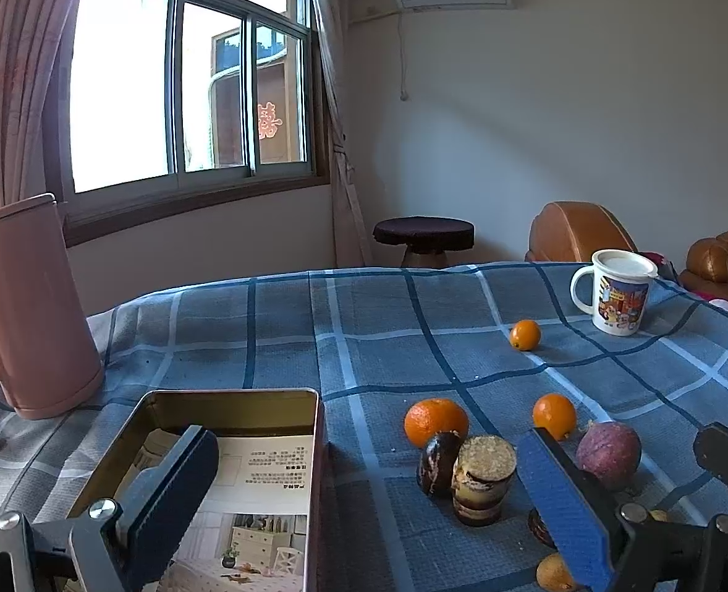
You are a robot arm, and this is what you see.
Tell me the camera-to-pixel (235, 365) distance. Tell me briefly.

The camera is 39.4 cm from pixel (235, 365).

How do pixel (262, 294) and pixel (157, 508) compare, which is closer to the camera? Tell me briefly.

The nearer one is pixel (157, 508).

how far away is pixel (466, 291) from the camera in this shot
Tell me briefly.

49.8 cm.

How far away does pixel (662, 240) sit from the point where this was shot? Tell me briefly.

201.9 cm, roughly.

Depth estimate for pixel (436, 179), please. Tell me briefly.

It's 254.2 cm away.

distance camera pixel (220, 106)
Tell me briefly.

About 160.2 cm.

